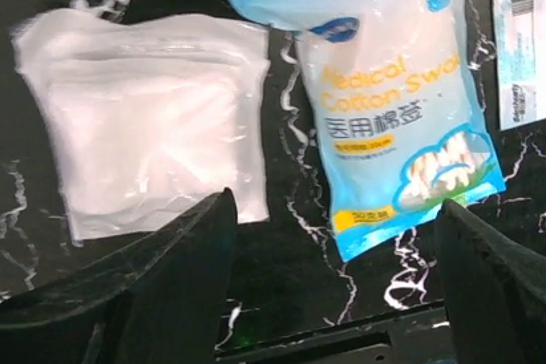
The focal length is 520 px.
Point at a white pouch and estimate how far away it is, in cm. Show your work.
Pixel: (149, 105)
Opposite edges: (48, 125), (257, 116)
Size in the image = sqrt((257 - 48)^2 + (125 - 116)^2) = 209 px
Real size ≈ 8.3 cm
Distance = focal length * real size / size in the image = 520 * 8.3 / 209 = 20.7 cm
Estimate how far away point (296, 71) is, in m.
0.231
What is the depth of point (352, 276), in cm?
31.0
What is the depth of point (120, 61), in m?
0.205
